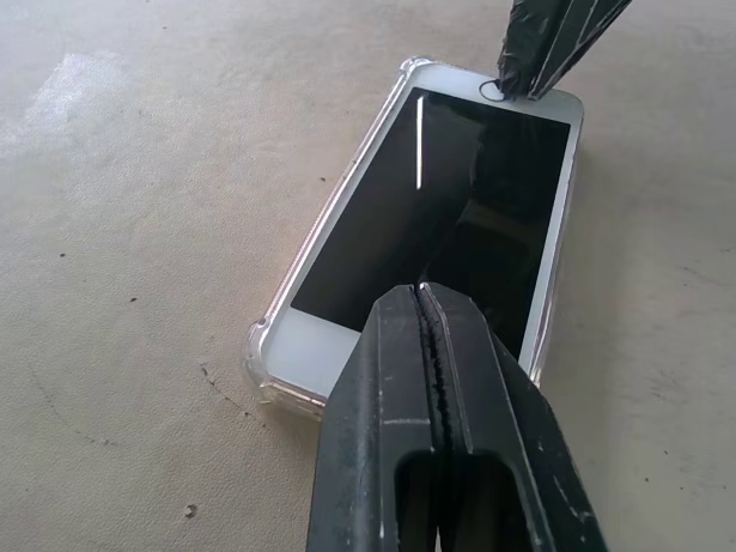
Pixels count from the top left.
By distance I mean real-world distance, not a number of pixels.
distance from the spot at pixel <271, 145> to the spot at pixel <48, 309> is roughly 71 mm
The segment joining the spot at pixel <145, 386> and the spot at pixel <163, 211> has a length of 47 mm.
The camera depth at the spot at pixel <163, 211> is 124 mm.
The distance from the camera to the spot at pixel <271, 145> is 139 mm.
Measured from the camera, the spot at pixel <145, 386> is 100 mm away.
